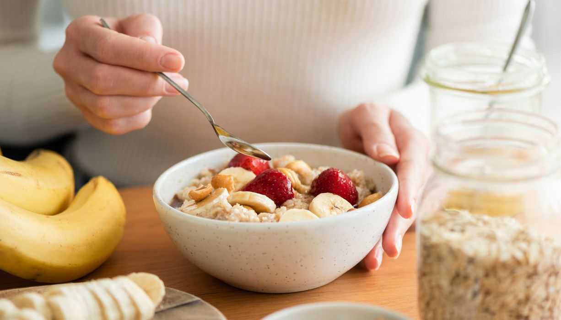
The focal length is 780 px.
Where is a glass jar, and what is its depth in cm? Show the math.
Pixel: (483, 78)
Opposite edges: (423, 79), (548, 76)
Size in the image = √((548 - 423)² + (79 - 76)²) = 125 px
Physical size ≈ 9.9 cm
Depth = focal length · physical size / size in the image = 780 · 9.9 / 125 = 61.8 cm
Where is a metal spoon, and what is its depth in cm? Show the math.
Pixel: (218, 130)
Opposite edges: (99, 19), (269, 159)
Size in the image = √((269 - 99)² + (159 - 19)²) = 220 px
Physical size ≈ 15.3 cm
Depth = focal length · physical size / size in the image = 780 · 15.3 / 220 = 54.2 cm
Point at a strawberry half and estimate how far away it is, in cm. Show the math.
Pixel: (271, 186)
Opposite edges: (250, 181), (293, 192)
Size in the image = √((293 - 250)² + (192 - 181)²) = 44 px
Physical size ≈ 2.8 cm
Depth = focal length · physical size / size in the image = 780 · 2.8 / 44 = 49.6 cm
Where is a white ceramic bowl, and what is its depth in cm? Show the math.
Pixel: (278, 240)
Opposite edges: (167, 232), (387, 220)
Size in the image = √((387 - 167)² + (232 - 220)²) = 220 px
Physical size ≈ 13.0 cm
Depth = focal length · physical size / size in the image = 780 · 13.0 / 220 = 46.1 cm
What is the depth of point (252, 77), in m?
0.736
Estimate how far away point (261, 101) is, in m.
0.747
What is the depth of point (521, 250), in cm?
38.6
